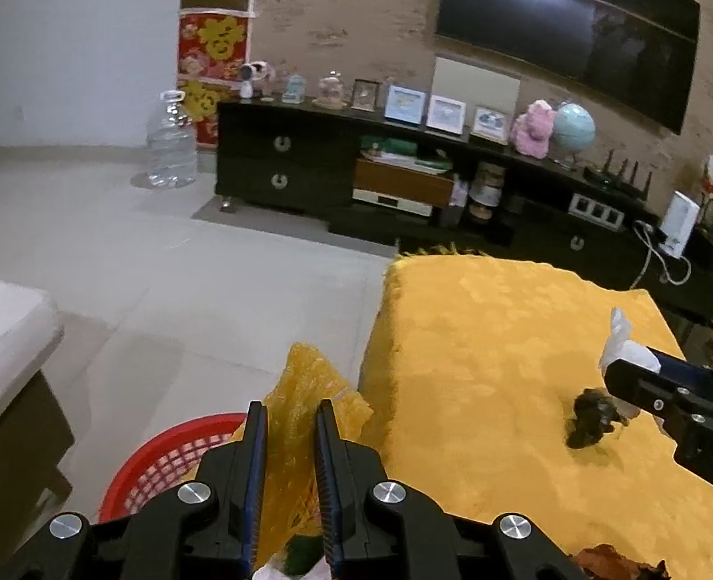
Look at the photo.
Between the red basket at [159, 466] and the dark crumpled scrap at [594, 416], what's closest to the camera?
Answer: The red basket.
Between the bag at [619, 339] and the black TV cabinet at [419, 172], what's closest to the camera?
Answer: The bag.
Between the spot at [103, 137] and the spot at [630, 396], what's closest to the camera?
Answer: The spot at [630, 396].
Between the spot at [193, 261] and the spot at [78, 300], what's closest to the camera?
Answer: The spot at [78, 300].
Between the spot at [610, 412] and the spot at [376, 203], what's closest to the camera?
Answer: The spot at [610, 412].
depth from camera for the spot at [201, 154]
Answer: 179.7 cm.
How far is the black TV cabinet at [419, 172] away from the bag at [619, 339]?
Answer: 128.4 cm.
